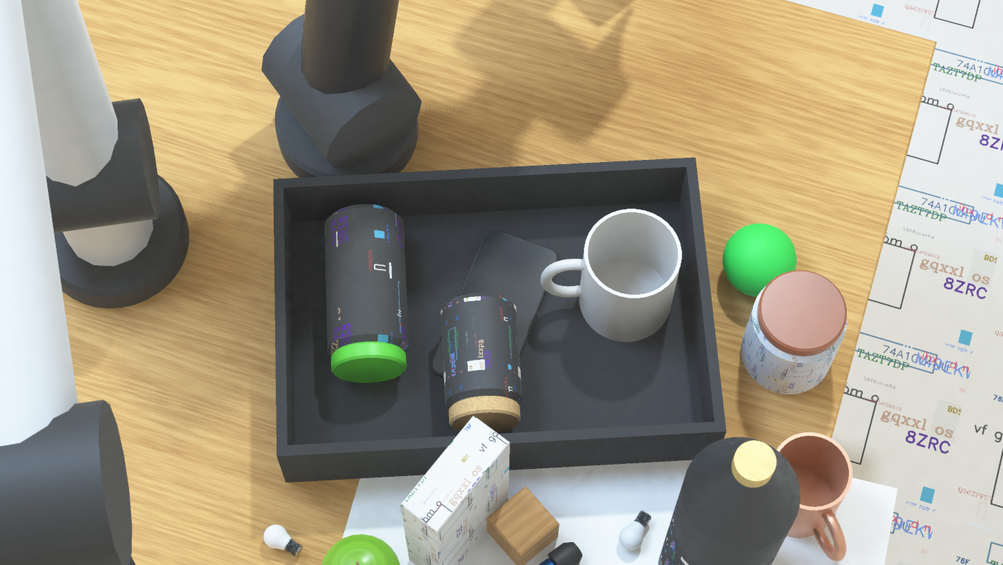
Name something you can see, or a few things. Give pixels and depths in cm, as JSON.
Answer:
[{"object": "bulb", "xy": [281, 540], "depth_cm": 160.2}, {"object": "mug", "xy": [819, 488], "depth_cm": 163.3}]

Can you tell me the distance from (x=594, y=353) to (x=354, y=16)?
0.378m

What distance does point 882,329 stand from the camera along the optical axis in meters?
2.461

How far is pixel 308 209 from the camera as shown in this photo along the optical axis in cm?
171.2

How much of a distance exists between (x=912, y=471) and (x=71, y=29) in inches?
53.89

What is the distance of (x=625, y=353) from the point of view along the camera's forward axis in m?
1.684

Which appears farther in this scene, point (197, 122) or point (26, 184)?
point (197, 122)

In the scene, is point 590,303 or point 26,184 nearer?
point 26,184

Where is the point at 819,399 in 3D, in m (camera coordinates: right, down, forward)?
(0.285, 0.105, 1.673)

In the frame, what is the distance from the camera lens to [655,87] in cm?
179.8

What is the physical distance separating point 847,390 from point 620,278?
0.809m

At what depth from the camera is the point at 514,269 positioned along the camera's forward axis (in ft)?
5.599

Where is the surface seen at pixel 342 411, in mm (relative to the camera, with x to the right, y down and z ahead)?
(-141, 115, 1660)

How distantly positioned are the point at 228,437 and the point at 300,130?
296 mm

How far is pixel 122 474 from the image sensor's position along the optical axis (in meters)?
1.168

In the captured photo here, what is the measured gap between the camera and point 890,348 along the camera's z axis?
2450 millimetres

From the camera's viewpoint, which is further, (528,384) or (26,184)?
(528,384)

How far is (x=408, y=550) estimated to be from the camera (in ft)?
5.183
